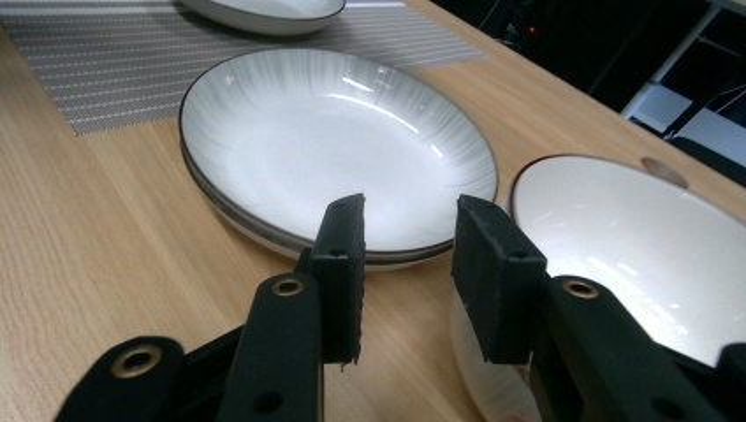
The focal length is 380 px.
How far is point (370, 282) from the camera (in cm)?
19.8
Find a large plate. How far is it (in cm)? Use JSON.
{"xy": [340, 146], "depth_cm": 25.5}
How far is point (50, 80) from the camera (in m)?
0.24
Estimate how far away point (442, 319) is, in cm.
19.4
